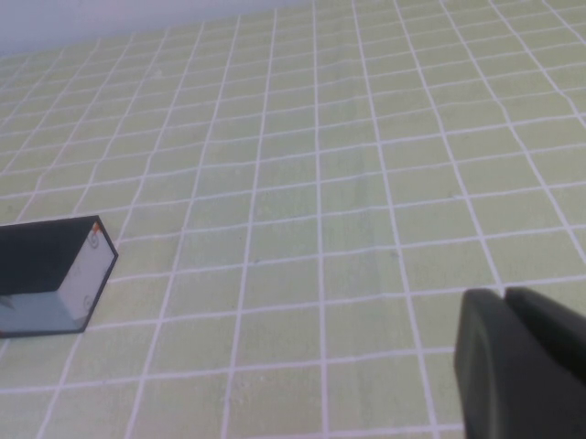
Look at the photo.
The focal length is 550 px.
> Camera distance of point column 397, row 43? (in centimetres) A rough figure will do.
55 cm
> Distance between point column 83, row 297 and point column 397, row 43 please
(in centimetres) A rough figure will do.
39 cm
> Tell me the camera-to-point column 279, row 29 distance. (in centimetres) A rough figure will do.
65 cm
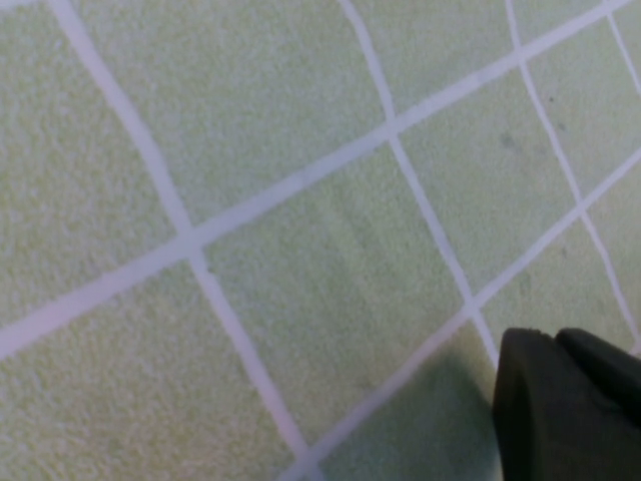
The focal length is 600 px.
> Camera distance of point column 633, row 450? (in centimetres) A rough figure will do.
8 cm
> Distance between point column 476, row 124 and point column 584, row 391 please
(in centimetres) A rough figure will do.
6 cm
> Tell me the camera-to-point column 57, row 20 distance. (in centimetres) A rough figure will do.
8 cm
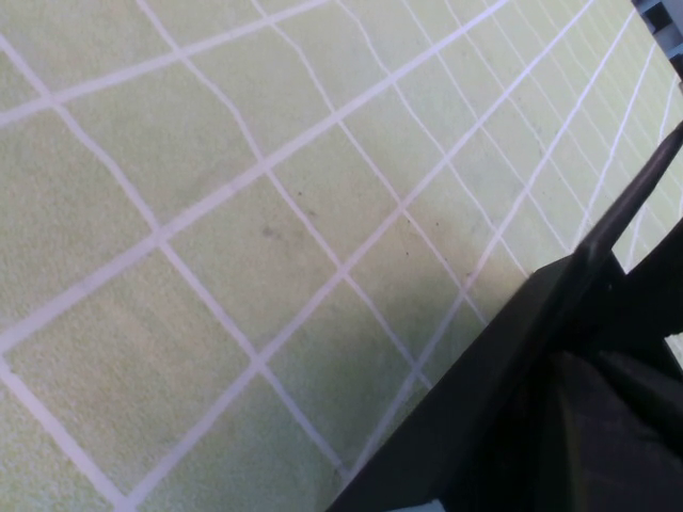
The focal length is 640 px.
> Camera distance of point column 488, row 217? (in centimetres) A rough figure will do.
27 cm
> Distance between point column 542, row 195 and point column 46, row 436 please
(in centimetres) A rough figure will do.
26 cm
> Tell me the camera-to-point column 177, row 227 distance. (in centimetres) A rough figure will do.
16 cm
